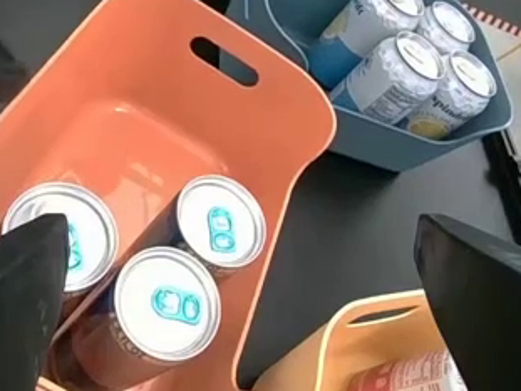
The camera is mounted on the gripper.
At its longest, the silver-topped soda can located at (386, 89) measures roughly 8.8 centimetres.
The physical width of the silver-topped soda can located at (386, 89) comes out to 6.0 centimetres.
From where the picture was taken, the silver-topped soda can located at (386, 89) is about 47.8 centimetres away.
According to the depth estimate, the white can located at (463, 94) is 49.1 centimetres from the camera.
